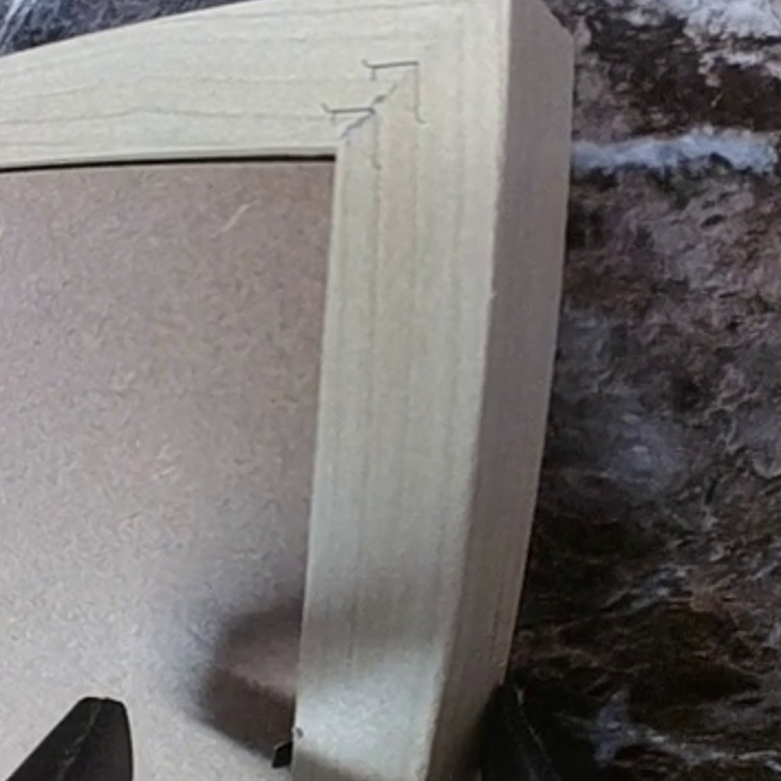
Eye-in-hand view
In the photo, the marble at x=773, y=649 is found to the right of the gripper.
